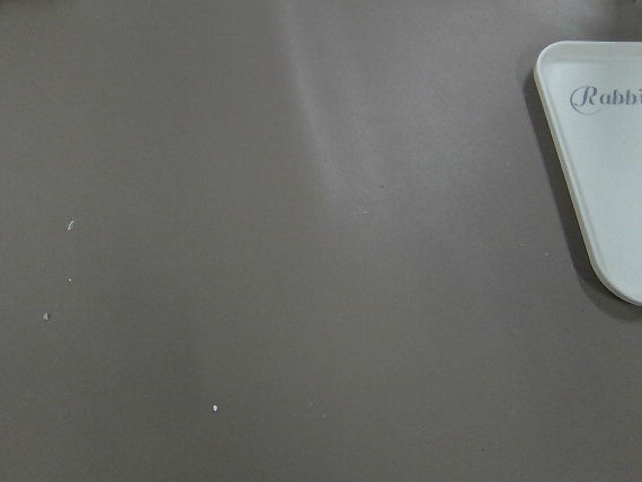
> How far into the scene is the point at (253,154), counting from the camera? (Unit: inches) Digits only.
14.4
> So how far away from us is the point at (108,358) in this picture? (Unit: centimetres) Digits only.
30.0
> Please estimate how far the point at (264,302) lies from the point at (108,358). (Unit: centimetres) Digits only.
9.5
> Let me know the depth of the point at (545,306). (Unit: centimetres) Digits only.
34.4
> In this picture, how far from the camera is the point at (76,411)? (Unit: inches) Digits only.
11.3
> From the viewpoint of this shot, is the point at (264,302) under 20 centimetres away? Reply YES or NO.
NO
